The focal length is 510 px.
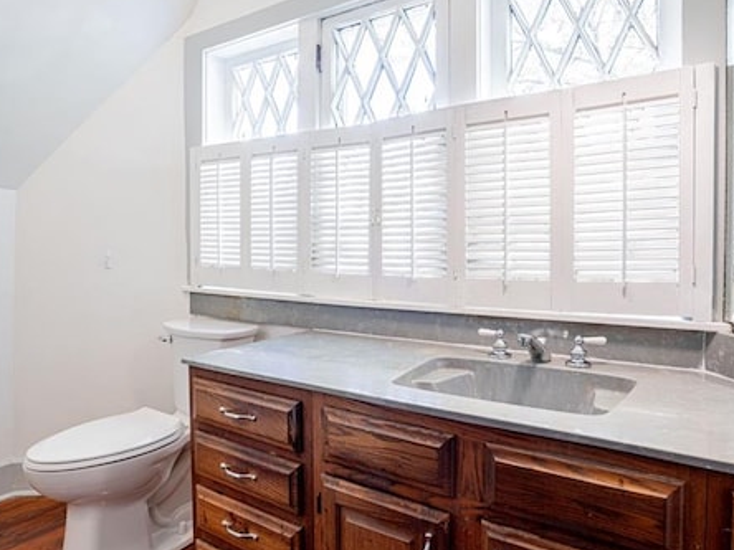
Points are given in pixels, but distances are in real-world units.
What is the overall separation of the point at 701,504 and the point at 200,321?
6.58 feet

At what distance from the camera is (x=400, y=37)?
1883 millimetres

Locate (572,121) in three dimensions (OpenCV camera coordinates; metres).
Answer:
(0.60, -0.45, 1.41)

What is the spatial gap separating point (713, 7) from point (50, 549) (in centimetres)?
293

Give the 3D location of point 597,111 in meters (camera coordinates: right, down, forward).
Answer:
(0.65, -0.46, 1.38)

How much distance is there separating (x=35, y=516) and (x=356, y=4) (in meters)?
2.60

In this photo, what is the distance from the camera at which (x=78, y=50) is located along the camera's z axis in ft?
7.28

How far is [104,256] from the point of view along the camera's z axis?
2.56m

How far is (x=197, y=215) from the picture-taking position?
8.07ft

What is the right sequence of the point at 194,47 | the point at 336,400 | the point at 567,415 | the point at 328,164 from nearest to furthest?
the point at 567,415 < the point at 336,400 < the point at 328,164 < the point at 194,47

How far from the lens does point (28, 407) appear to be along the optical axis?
2.58 metres

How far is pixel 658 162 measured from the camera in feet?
4.27

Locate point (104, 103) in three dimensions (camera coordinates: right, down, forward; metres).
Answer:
(-1.25, -0.83, 2.48)

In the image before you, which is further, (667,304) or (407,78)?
(407,78)

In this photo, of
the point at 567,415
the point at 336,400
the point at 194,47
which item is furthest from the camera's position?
the point at 194,47

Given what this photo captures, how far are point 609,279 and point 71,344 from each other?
7.96 ft

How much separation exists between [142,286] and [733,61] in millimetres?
2532

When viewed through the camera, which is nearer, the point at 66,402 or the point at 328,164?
the point at 328,164

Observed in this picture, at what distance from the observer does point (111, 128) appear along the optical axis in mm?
2513

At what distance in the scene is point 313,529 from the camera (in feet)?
4.42

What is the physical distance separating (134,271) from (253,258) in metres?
0.73

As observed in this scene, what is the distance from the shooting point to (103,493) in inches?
72.2

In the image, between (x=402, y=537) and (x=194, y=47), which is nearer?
(x=402, y=537)
